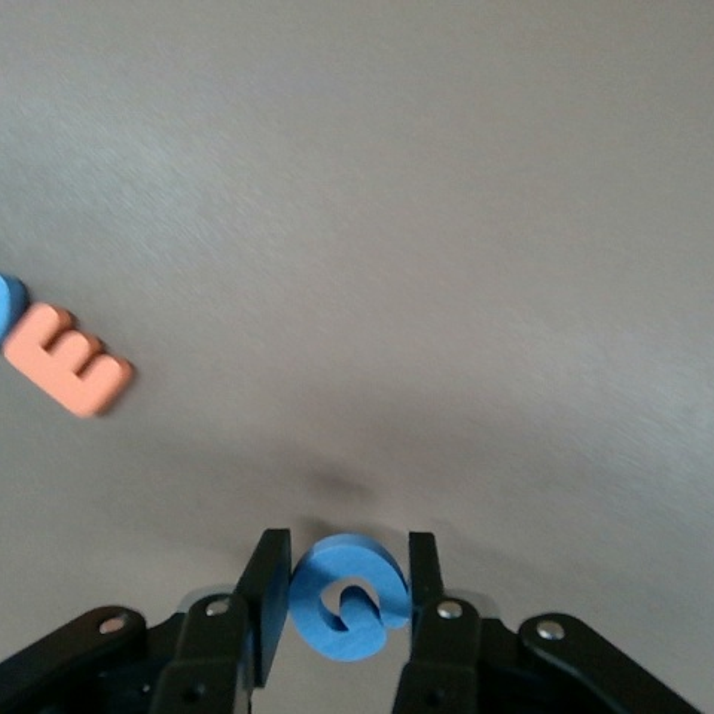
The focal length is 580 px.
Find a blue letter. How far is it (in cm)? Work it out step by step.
Location: (350, 601)
Edge pixels: (304, 638), (390, 555)
Span in pixels = sqrt((390 - 304)^2 + (638 - 555)^2) = 120 px
True span: about 3.2 cm
Depth = focal length * true span / span in pixels = 580 * 3.2 / 120 = 15.5 cm
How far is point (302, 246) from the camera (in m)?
0.175
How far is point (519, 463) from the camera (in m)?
0.183
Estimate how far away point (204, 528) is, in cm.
17.9
